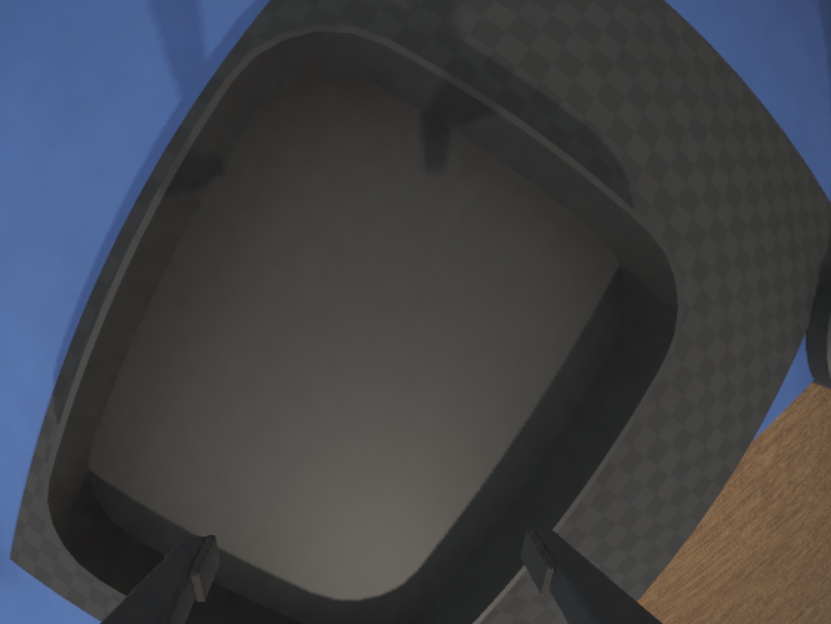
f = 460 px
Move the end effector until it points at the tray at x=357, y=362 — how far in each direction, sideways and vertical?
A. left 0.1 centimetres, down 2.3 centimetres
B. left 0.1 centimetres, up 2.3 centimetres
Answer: B
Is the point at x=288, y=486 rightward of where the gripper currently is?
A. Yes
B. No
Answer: B
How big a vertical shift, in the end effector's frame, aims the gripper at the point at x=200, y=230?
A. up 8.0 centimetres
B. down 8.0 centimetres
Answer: A
